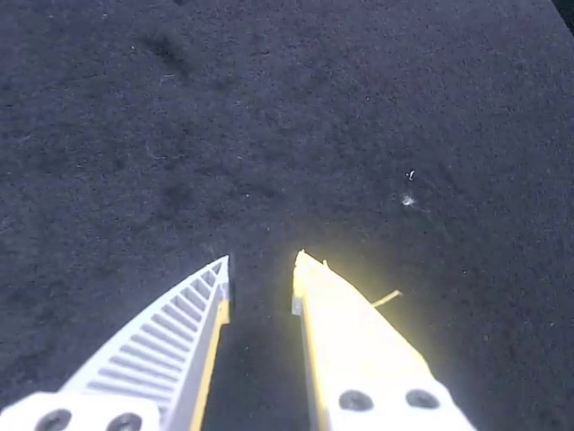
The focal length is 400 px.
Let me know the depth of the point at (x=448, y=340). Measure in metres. 0.219
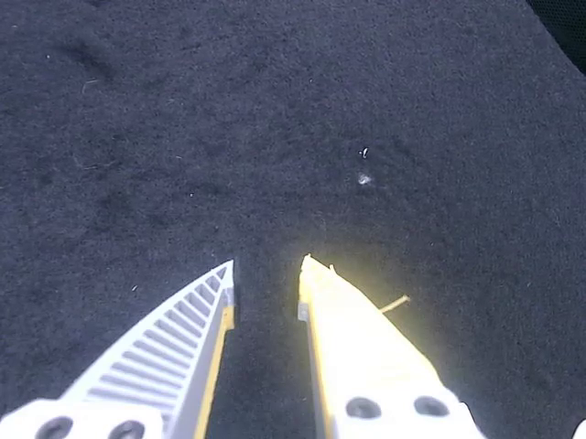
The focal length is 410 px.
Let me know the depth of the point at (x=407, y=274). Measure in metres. 0.223
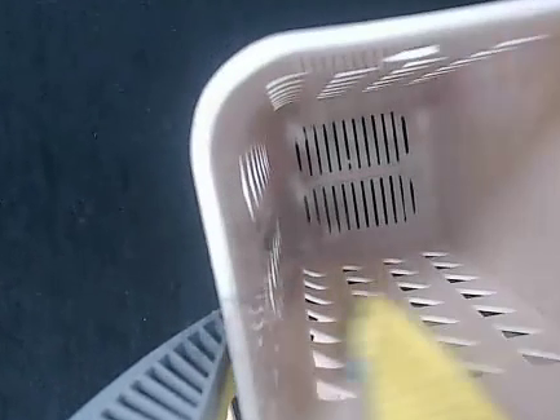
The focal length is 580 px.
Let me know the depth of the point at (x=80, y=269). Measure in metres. 0.254
